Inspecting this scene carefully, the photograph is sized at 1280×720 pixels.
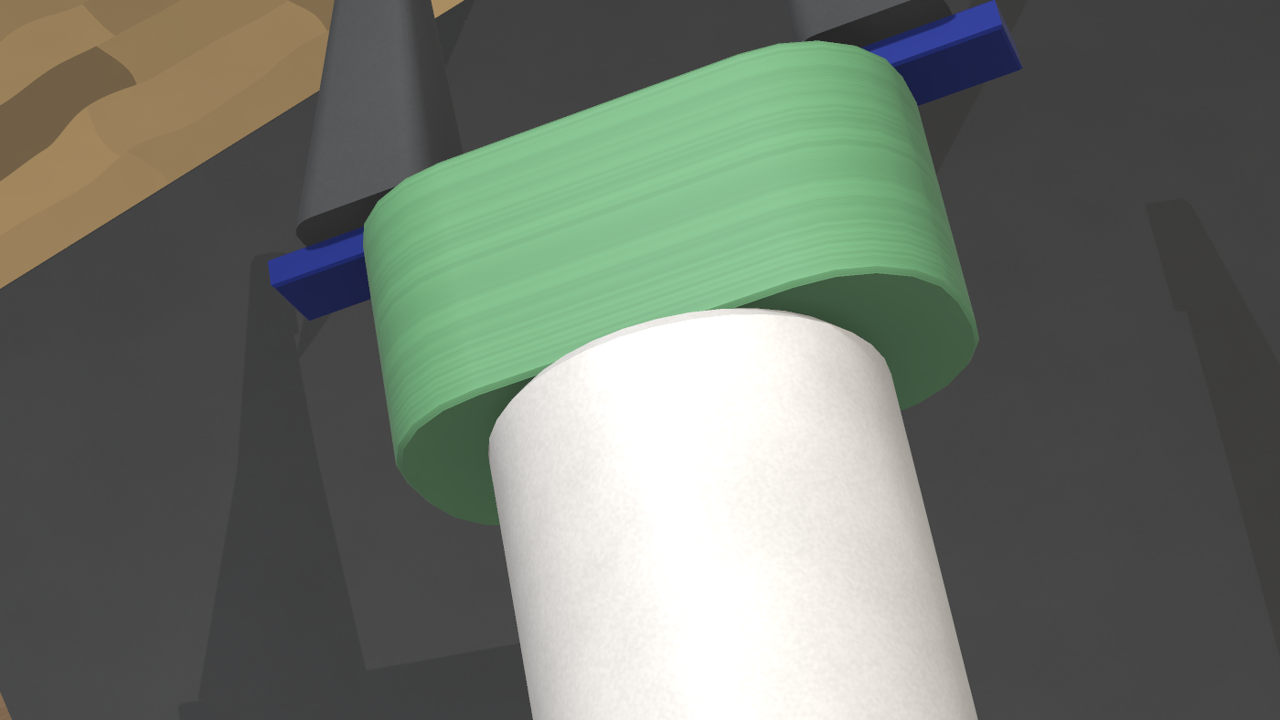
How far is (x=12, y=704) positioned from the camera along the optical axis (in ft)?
2.256

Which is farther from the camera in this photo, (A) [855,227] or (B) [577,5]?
(B) [577,5]

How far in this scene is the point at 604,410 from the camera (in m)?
0.443

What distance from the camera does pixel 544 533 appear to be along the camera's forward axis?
0.445m

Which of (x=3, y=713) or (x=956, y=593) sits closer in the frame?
(x=3, y=713)

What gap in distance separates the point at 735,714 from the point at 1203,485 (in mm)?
326

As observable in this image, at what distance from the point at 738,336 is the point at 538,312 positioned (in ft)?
0.118

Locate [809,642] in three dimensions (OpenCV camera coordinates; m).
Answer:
(0.025, 0.041, 0.420)

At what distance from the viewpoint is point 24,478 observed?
0.725m

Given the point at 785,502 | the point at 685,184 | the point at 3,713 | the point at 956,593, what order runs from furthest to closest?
the point at 956,593 → the point at 3,713 → the point at 685,184 → the point at 785,502

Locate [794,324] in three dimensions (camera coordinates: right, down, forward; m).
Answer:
(0.024, -0.005, 0.450)

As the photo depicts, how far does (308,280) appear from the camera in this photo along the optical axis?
0.508 metres

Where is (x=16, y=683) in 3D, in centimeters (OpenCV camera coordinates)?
(-14.8, 7.7, 69.1)

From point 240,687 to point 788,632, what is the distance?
11.61 inches

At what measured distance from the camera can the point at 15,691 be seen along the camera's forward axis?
69.0 cm

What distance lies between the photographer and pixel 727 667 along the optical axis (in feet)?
1.372

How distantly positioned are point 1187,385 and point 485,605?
0.609 ft

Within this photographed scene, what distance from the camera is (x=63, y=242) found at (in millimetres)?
1794

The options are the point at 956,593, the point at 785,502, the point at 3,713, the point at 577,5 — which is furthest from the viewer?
the point at 577,5

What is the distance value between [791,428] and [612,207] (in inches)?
2.05

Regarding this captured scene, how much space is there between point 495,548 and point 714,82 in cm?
26.1

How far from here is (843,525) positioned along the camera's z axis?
0.433 metres
